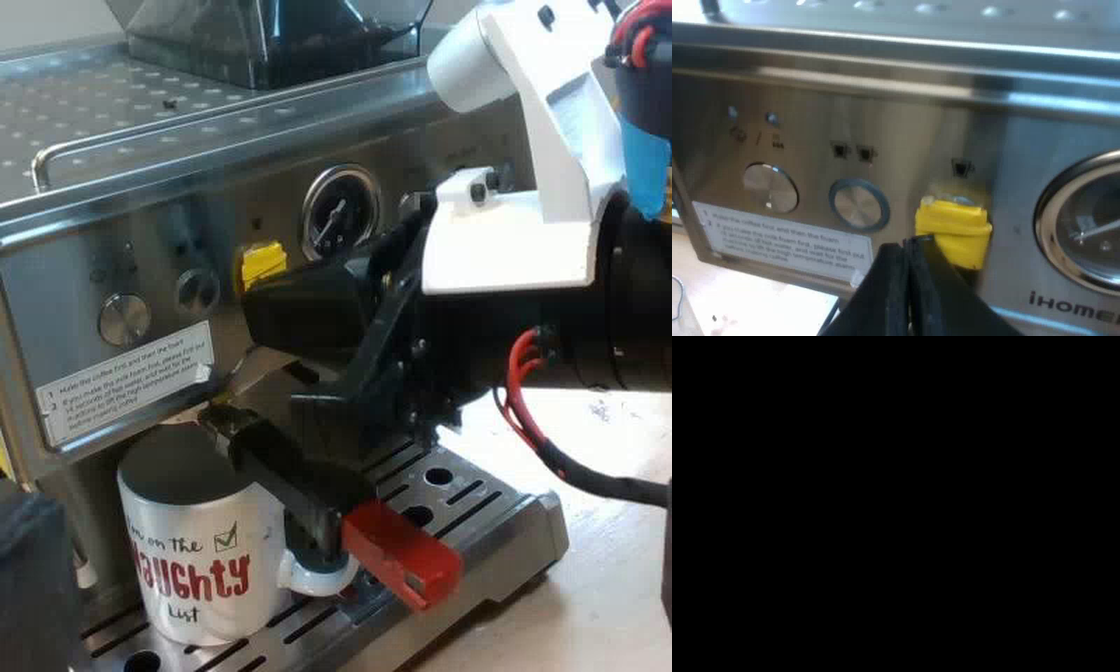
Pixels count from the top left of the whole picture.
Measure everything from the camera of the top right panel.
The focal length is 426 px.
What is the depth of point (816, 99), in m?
0.120
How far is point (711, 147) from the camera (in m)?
0.142
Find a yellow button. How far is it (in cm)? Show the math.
Location: (953, 222)
Edges: (915, 225), (988, 241)
Span in pixels = sqrt((988 - 915)^2 + (241 - 225)^2) = 75 px
Actual span: about 2.2 cm
Distance = focal length * actual span / span in pixels = 426 * 2.2 / 75 = 12.5 cm
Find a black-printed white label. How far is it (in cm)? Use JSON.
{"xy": [784, 242], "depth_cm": 15.4}
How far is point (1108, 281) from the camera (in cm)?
12.3
